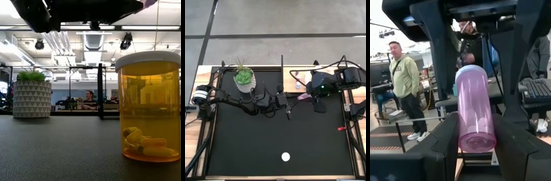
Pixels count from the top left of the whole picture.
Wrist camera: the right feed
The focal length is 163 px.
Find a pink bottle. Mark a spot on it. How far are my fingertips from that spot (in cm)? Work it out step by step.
Where the fingertips would meet: at (476, 120), depth: about 11.0 cm
Pink bottle: at (474, 108), depth: about 10.2 cm
Forward = object depth - fingertip depth = 10.2 - 11.0 = -0.8 cm
Right of the fingertips: about -0.2 cm
Down from the fingertips: about -0.9 cm
Distance = sqrt(forward^2 + right^2 + down^2) = sqrt((-0.8)^2 + (-0.2)^2 + (-0.9)^2) = 1.2 cm
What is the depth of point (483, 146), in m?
0.093
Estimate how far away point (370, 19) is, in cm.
337.2
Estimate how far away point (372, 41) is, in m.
4.713
